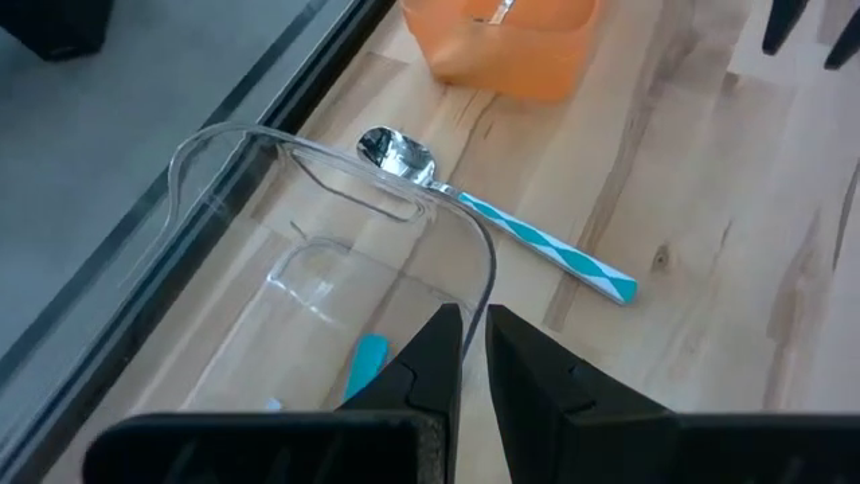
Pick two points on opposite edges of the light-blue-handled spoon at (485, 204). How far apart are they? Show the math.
Real size ≈ 19.9 cm
Edges: (363, 135), (636, 289)
Size in the image = √((636 - 363)² + (289 - 135)²) = 313 px
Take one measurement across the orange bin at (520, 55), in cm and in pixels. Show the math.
Real size ≈ 11.5 cm
Edges: (422, 50), (589, 50)
Size in the image = 589 - 422 = 167 px
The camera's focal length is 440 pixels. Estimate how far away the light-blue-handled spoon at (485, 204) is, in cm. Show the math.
Distance = focal length · real size / size in the image = 440 · 19.9 / 313 = 28.0 cm
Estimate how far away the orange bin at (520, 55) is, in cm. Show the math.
Distance = focal length · real size / size in the image = 440 · 11.5 / 167 = 30.3 cm
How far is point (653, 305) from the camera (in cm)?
24.7
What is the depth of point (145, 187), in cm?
147.8
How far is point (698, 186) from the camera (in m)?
0.27
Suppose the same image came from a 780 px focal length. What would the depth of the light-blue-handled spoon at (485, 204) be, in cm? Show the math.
Distance = focal length · real size / size in the image = 780 · 19.9 / 313 = 49.6 cm
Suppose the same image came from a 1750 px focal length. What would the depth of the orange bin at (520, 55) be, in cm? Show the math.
Distance = focal length · real size / size in the image = 1750 · 11.5 / 167 = 120.5 cm
